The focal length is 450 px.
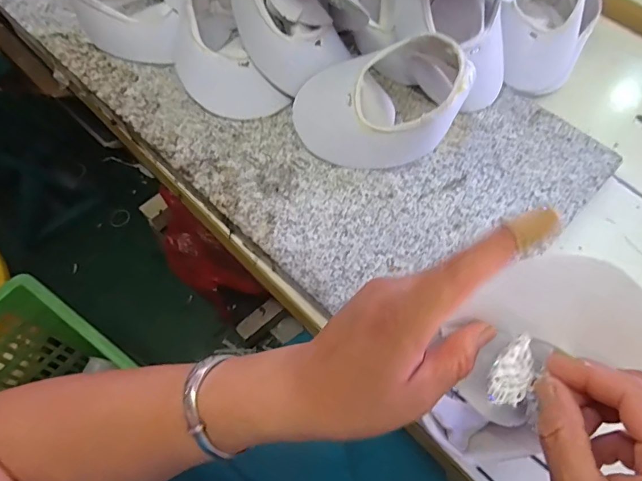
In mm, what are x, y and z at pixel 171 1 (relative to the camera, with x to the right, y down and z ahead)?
(-147, -237, 473)

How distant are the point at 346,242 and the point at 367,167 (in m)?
0.077

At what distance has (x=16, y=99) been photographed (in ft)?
3.723

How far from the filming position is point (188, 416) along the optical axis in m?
0.237

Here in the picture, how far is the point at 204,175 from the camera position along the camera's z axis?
39.3cm

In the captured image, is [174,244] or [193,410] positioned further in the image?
[174,244]

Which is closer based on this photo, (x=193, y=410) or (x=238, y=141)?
(x=193, y=410)

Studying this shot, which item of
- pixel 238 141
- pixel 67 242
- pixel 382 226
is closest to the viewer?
pixel 382 226

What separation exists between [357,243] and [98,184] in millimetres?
1121

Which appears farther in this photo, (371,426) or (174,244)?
(174,244)

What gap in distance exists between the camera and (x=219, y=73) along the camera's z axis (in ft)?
1.407

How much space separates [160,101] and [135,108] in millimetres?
23

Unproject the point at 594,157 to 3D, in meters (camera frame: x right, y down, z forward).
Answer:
(0.252, -0.077, 0.393)

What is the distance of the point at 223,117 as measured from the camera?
1.406ft

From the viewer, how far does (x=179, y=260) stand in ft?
3.709

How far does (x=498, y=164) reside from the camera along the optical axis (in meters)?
0.392

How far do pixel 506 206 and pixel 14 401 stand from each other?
37.2 cm

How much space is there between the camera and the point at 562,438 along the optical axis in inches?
7.48

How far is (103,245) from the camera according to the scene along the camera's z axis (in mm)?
1272

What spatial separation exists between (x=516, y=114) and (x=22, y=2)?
530 millimetres

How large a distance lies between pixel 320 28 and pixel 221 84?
10.7 cm

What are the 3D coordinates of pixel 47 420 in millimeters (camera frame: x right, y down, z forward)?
(-153, 102, 262)

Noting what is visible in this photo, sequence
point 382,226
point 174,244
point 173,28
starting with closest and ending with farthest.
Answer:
point 382,226 < point 173,28 < point 174,244
